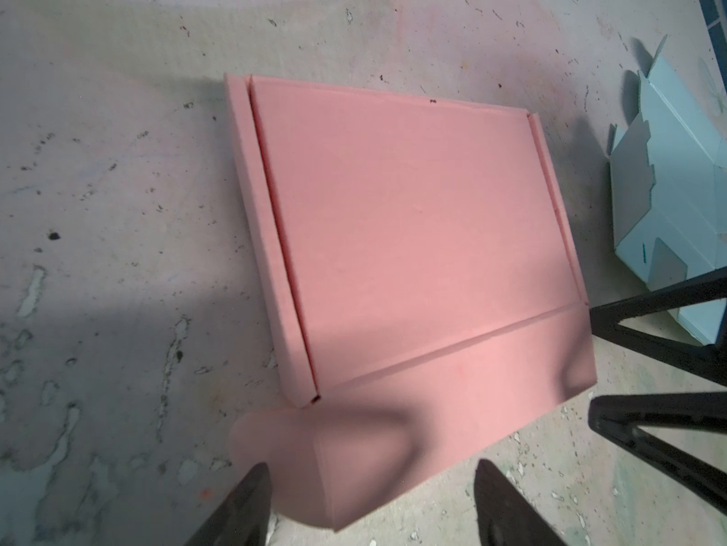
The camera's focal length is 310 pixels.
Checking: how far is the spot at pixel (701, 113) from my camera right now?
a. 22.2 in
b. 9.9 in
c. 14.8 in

c

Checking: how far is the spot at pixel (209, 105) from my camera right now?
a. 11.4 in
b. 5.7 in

b

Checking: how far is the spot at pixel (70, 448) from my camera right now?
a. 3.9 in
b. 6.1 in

a

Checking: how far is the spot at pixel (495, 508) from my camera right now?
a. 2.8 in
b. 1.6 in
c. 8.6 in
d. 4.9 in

a

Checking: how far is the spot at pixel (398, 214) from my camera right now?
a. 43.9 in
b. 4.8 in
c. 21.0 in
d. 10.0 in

b

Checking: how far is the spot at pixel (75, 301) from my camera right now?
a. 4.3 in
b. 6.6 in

a

